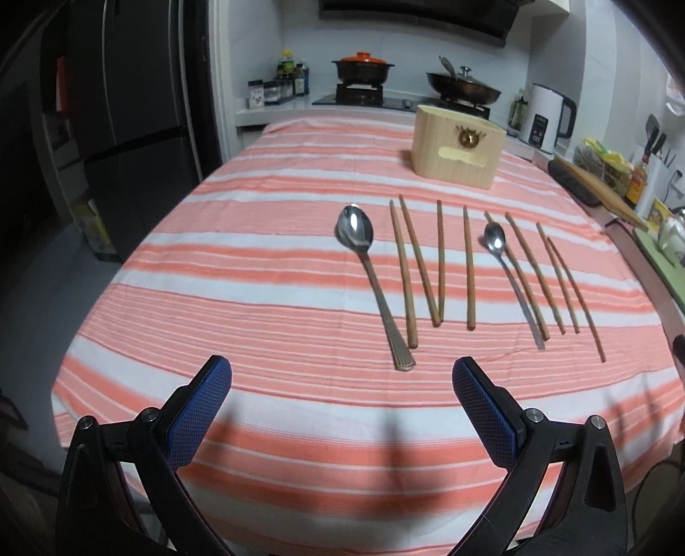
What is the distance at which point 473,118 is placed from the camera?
1.406ft

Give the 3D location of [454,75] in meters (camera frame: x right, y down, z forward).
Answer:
(0.389, -0.705, 0.624)

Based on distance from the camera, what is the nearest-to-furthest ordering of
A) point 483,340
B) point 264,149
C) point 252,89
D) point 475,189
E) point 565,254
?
point 483,340
point 565,254
point 475,189
point 264,149
point 252,89

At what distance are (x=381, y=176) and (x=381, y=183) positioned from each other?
32 millimetres

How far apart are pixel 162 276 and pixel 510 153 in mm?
966

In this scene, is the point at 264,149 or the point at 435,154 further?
the point at 264,149

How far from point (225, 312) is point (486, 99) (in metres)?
1.102

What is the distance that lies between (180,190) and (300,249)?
0.886 metres

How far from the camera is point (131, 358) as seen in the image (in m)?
0.173

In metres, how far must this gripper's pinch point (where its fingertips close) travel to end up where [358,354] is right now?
0.069

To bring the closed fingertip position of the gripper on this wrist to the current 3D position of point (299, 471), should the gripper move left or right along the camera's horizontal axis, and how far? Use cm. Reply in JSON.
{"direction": "left", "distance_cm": 2.5}

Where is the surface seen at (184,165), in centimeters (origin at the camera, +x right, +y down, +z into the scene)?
(-57.1, -43.1, 78.2)

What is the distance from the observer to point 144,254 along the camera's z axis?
0.276m

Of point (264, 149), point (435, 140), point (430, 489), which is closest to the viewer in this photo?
point (430, 489)

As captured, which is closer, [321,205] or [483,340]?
[483,340]

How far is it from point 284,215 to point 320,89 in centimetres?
116.1

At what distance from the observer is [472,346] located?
0.653 ft

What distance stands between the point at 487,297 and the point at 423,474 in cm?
18.2

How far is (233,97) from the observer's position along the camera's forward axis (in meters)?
0.663

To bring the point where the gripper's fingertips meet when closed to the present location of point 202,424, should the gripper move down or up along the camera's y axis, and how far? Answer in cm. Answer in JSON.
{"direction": "down", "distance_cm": 1.7}

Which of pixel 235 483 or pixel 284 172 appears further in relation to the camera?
pixel 284 172

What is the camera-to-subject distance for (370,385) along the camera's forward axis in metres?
0.177

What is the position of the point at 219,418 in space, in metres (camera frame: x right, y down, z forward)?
(-0.083, 0.093, 0.152)

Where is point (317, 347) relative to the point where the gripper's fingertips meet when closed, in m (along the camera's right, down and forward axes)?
(-0.017, 0.015, 0.068)

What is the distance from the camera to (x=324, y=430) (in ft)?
0.499

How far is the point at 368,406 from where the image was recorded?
16.5 cm

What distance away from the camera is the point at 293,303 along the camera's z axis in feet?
0.752
